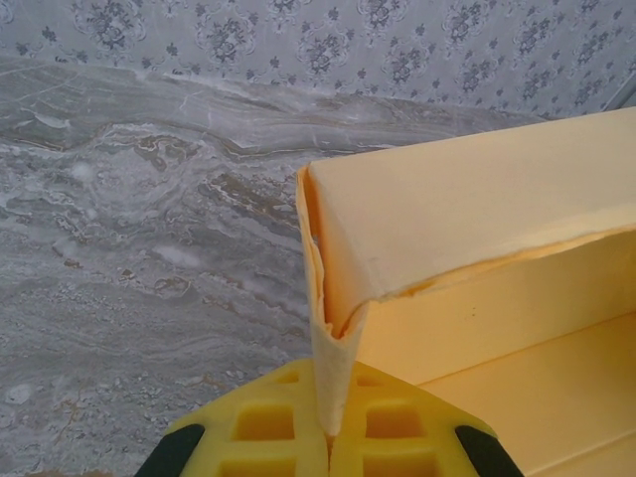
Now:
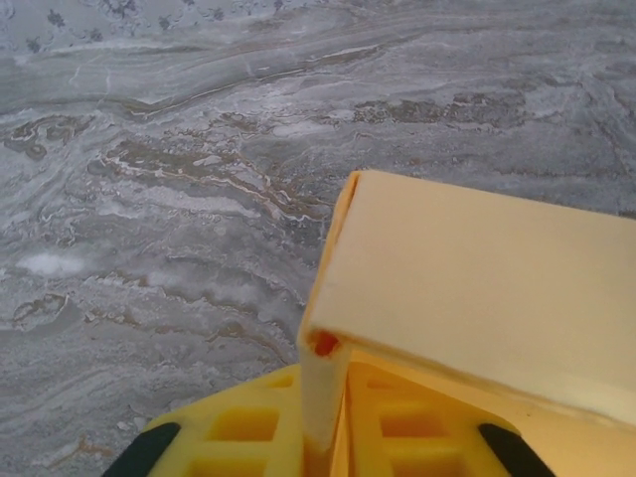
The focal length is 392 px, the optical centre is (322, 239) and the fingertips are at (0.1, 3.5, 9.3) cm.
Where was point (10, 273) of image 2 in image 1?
[149, 255]
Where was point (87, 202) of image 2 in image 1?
[199, 215]
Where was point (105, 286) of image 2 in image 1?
[215, 282]
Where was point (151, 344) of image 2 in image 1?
[246, 328]
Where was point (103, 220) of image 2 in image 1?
[211, 233]
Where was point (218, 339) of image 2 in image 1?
[287, 335]
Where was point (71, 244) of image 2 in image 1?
[189, 245]
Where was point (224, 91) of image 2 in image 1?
[296, 154]
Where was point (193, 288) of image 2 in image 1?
[272, 298]
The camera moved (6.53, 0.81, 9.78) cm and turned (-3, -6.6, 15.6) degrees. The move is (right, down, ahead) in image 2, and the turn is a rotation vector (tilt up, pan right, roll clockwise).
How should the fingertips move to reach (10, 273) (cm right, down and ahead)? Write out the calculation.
In image 1: (149, 255)
Lens distortion: small
Corrected for the turn = (149, 255) rotated by (3, 6.6, -15.6) degrees = (208, 272)
Parallax in x = 208 - 10 = 198 px
Pixels from centre = 208 - 322 = -114 px
Depth = (focal length * move right - pixels from centre * move ahead) / parallax = (392 * 6.53 - (-114) * 9.78) / 198 = (2559.76 - (-1114.92)) / 198 = 3674.68 / 198 = 18.6 cm
Right of the camera: about -15.1 cm
Down from the camera: about 1.7 cm
Offset = (right, down, depth) - fingertips = (-15.1, 1.7, 18.6) - (0.1, 3.5, 9.3) = (-15.2, -1.8, 9.3) cm
Between the fingers? no
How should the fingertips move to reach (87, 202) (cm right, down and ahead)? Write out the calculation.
In image 1: (199, 215)
Lens distortion: small
Corrected for the turn = (199, 215) rotated by (3, 6.6, -15.6) degrees = (242, 223)
Parallax in x = 242 - 87 = 155 px
Pixels from centre = 242 - 322 = -80 px
Depth = (focal length * move right - pixels from centre * move ahead) / parallax = (392 * 6.53 - (-80) * 9.78) / 155 = (2559.76 - (-782.4)) / 155 = 3342.16 / 155 = 21.6 cm
Right of the camera: about -13.2 cm
Down from the camera: about -2.1 cm
Offset = (right, down, depth) - fingertips = (-13.2, -2.1, 21.6) - (0.1, 3.5, 9.3) = (-13.3, -5.6, 12.3) cm
Between the fingers? no
